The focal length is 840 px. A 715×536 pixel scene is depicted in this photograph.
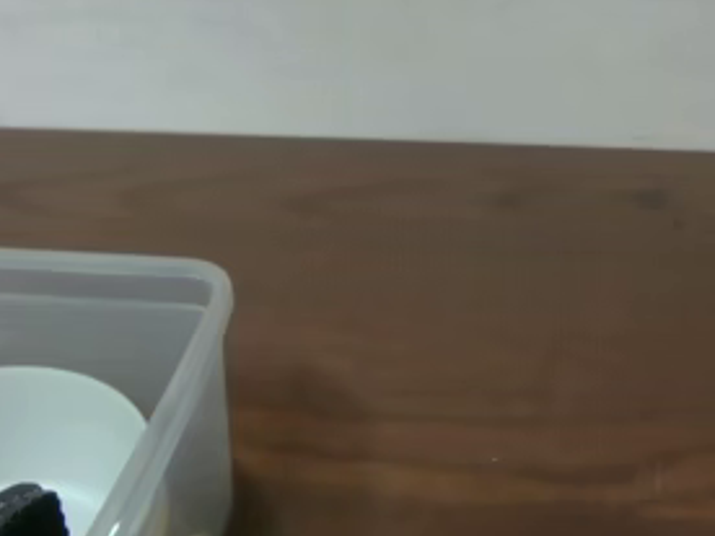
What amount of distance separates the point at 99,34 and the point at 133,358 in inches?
14.76

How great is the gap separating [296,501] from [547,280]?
191mm

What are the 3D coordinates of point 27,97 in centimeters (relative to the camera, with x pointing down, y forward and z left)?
(-12.5, 64.2, 23.7)

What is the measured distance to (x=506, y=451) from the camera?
34.1cm

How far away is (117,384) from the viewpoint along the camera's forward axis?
30.5 cm

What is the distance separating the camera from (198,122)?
626 millimetres

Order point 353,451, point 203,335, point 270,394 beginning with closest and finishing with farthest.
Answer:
point 203,335 < point 353,451 < point 270,394

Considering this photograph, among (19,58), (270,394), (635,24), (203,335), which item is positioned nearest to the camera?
(203,335)

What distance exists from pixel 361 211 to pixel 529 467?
231mm

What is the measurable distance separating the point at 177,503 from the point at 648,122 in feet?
1.425

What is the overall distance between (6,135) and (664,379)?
50.2cm

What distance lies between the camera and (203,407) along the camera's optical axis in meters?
0.253

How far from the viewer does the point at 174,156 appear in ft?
1.974

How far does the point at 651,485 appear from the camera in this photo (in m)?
0.320

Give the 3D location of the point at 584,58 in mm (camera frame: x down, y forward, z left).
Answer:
(-140, 545, -152)

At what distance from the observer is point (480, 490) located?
325 millimetres

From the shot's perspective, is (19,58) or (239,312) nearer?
(239,312)

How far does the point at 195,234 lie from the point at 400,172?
14.3cm

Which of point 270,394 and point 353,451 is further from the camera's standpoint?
point 270,394

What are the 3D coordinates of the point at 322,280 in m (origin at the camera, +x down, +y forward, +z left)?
(0.007, 0.459, 0.017)

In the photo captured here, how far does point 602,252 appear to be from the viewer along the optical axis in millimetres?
467

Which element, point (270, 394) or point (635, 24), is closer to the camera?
point (270, 394)

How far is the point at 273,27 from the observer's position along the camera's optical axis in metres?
0.576
